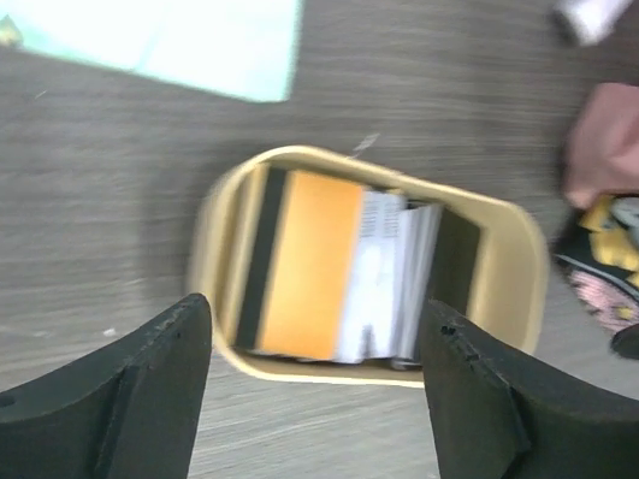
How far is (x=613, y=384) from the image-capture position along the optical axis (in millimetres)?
385

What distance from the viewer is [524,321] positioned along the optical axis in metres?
0.293

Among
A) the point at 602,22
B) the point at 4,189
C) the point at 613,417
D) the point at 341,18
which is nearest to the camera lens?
the point at 613,417

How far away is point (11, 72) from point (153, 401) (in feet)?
0.590

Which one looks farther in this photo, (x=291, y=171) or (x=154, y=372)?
(x=291, y=171)

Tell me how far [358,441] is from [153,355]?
0.717 ft

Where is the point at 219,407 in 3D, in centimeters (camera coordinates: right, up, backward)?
(-4.9, -8.3, -25.6)

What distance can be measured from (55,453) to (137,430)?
0.028 meters

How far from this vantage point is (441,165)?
1.017 ft

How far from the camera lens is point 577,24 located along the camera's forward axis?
1.096 ft

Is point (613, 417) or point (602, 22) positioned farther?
point (602, 22)

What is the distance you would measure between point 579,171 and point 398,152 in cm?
12.4

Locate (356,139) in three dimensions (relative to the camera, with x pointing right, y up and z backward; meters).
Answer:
(0.020, 0.055, -0.285)

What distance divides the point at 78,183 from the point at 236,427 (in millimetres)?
139

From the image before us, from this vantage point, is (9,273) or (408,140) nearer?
(9,273)

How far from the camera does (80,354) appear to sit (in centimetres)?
22.8

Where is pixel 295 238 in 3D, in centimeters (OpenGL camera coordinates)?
(-1.1, 0.0, -24.1)

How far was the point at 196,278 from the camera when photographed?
0.243 m

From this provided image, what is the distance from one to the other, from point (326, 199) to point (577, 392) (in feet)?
0.578

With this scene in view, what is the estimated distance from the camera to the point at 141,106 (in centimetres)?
23.6

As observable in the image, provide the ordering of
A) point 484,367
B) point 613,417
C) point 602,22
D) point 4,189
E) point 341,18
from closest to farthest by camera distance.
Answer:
1. point 613,417
2. point 484,367
3. point 4,189
4. point 341,18
5. point 602,22

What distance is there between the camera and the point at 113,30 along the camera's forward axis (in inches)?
9.00

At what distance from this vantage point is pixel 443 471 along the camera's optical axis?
0.120 metres
